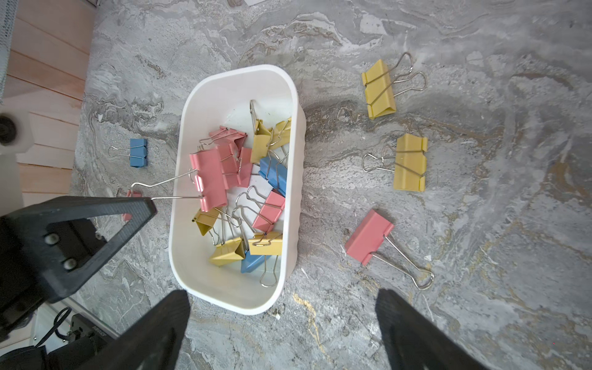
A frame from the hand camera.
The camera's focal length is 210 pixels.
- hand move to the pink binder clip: 0.070 m to the left; 0.005 m up; 0.106 m forward.
